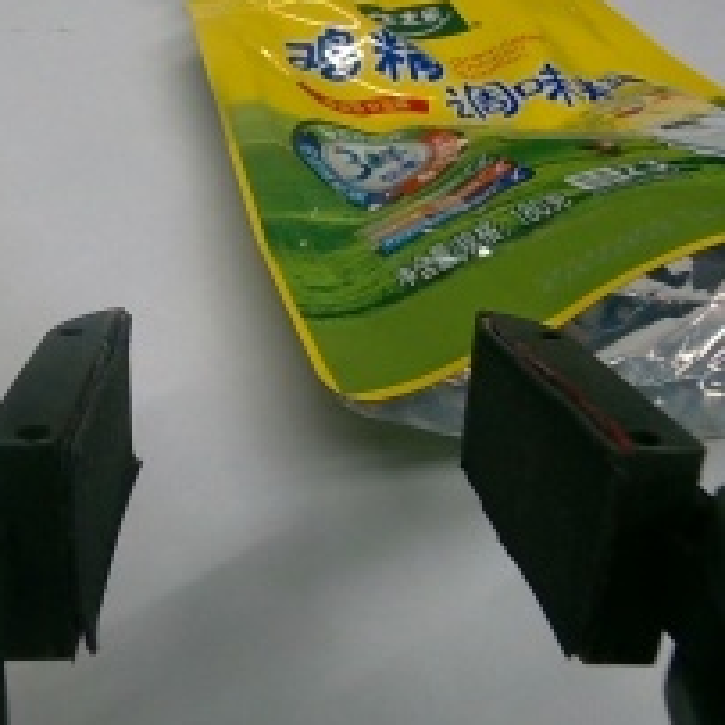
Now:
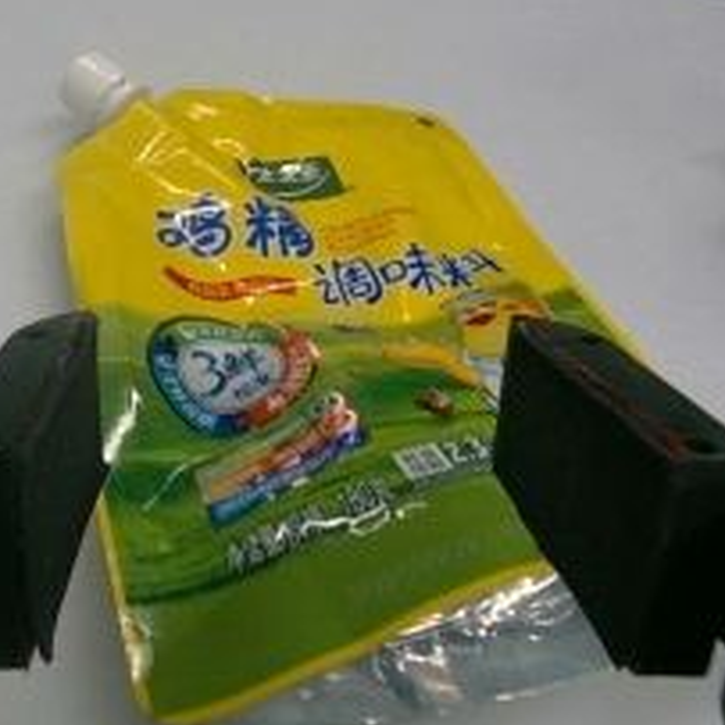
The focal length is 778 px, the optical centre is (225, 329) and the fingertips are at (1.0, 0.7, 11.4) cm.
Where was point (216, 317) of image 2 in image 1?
[354, 126]
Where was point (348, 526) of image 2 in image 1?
[525, 233]
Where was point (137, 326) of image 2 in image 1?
[280, 120]
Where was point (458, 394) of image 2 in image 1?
[622, 141]
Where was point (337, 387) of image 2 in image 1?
[491, 151]
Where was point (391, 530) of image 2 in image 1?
[573, 228]
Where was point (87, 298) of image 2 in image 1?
[229, 98]
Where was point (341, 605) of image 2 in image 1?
[527, 294]
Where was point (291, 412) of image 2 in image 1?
[444, 176]
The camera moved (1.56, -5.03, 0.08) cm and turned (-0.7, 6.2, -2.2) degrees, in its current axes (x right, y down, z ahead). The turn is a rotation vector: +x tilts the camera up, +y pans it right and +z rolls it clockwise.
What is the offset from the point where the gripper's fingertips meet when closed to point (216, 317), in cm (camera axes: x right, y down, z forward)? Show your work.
Match in image 1: (354, 126)
Lens distortion: small
Corrected for the turn = (354, 126) rotated by (0.7, -6.2, 2.2) degrees = (277, 122)
Shift in y = 122 - 317 = -195 px
Pixels from centre = 122 - 329 = -207 px
Depth = (focal length × move down - pixels from centre × move ahead) / shift = (778 × (-5.03) - (-207) × 0.08) / (-195) = (-3913.34 - (-16.56)) / (-195) = -3896.78 / (-195) = 20.0 cm
Right of the camera = (x - centre x) × depth / focal length = (216 - 225) × 20.0 / 778 = -0.2 cm
Down from the camera = (y - centre y) × depth / focal length = (317 - 329) × 20.0 / 778 = -0.3 cm
Offset = (right, down, depth) - fingertips = (-0.2, -0.3, 20.0) - (1.0, 0.7, 11.4) = (-1.2, -1.0, 8.6) cm
Between the fingers? no
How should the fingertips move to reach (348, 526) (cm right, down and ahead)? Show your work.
Match in image 1: (525, 233)
Lens distortion: small
Corrected for the turn = (525, 233) rotated by (0.7, -6.2, 2.2) degrees = (436, 236)
Shift in y = 236 - 526 = -290 px
Pixels from centre = 236 - 329 = -93 px
Depth = (focal length × move down - pixels from centre × move ahead) / shift = (778 × (-5.03) - (-93) × 0.08) / (-290) = (-3913.34 - (-7.44)) / (-290) = -3905.9 / (-290) = 13.5 cm
Right of the camera = (x - centre x) × depth / focal length = (348 - 225) × 13.5 / 778 = 2.1 cm
Down from the camera = (y - centre y) × depth / focal length = (526 - 329) × 13.5 / 778 = 3.4 cm
Offset = (right, down, depth) - fingertips = (2.1, 3.4, 13.5) - (1.0, 0.7, 11.4) = (1.1, 2.7, 2.1) cm
Between the fingers? no
